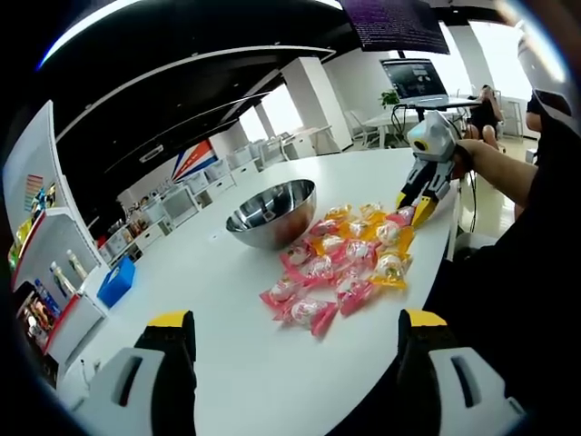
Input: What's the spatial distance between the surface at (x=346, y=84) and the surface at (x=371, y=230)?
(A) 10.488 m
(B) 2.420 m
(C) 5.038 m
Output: (C)
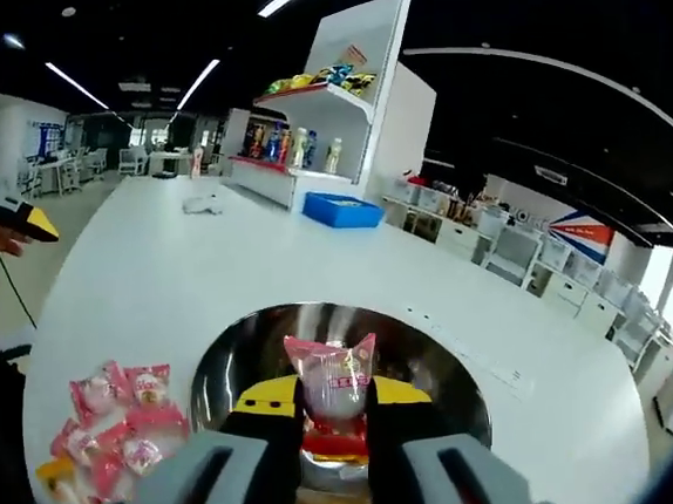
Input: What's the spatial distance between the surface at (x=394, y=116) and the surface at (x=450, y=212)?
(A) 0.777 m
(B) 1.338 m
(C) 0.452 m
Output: (B)
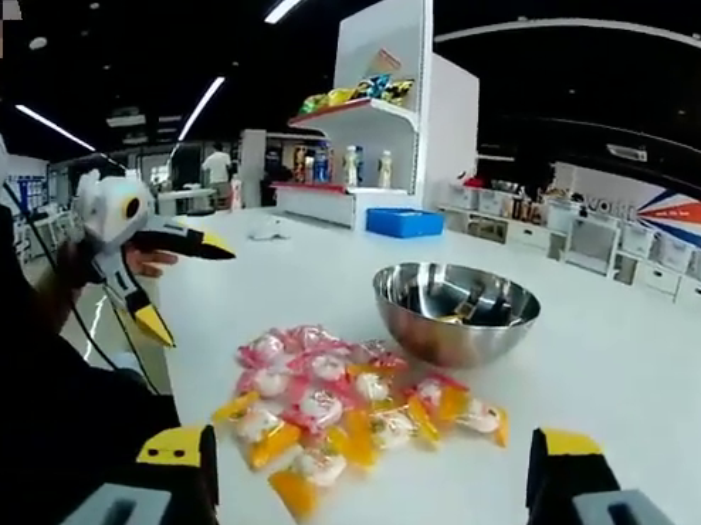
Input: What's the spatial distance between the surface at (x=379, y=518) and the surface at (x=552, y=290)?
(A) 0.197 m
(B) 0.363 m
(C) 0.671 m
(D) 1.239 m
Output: (C)
